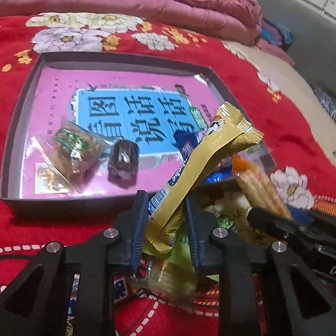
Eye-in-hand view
Input: Sanity check: how long is the small dark-wrapped candy seen at (123, 160) really (centimeters)?
Output: 4.5 cm
Input: Quick check: width of the small dark-wrapped candy seen at (123, 160) (centimeters)?
Output: 2.7 cm
Input: Pick the farther one: the small dark-wrapped candy seen at (123, 160) or the long gold wafer packet seen at (203, 160).
Output: The small dark-wrapped candy
Input: What is the distance between the camera and the box seen at (16, 132) (centimeters)?
Output: 14.5 cm
